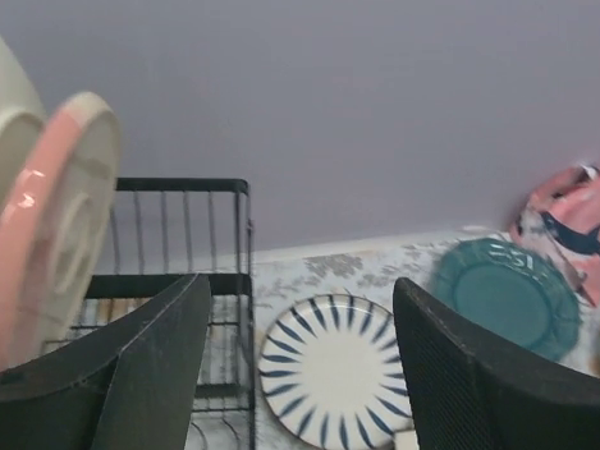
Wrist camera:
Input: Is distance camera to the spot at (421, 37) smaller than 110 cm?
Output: Yes.
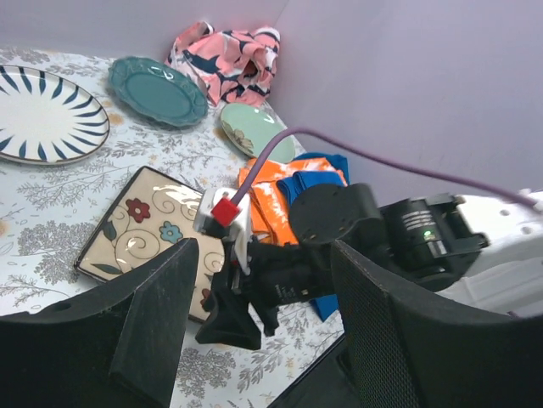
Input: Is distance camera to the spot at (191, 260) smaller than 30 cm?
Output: Yes.
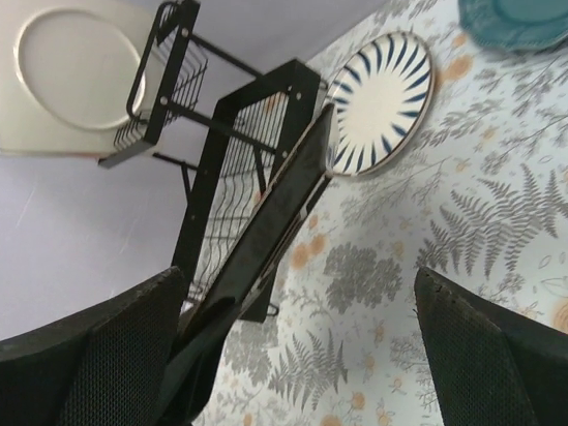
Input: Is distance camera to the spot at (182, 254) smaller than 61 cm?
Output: No.
